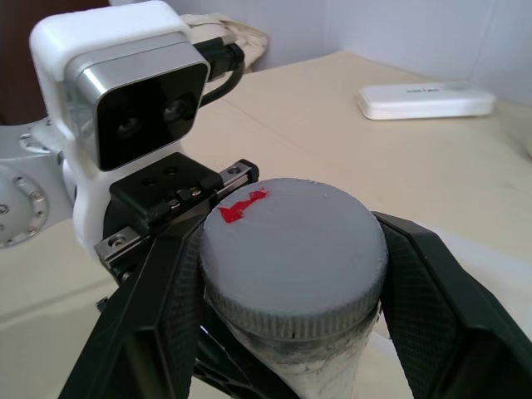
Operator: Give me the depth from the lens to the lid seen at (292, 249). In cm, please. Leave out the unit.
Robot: 8.3
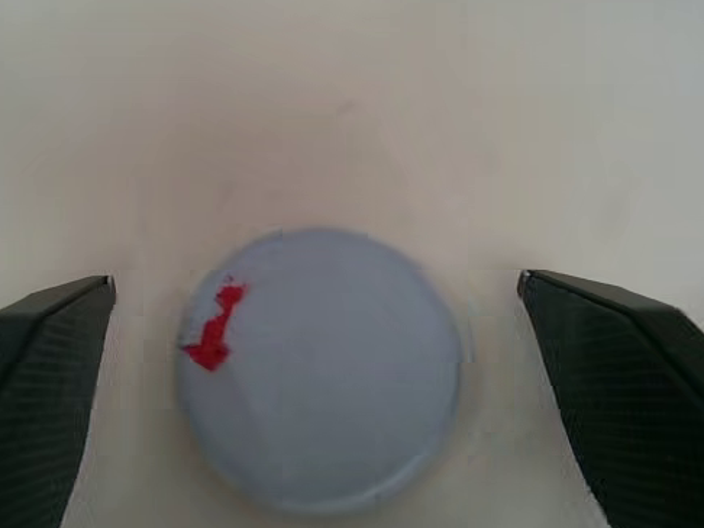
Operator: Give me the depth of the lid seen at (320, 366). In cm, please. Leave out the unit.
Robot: 9.3
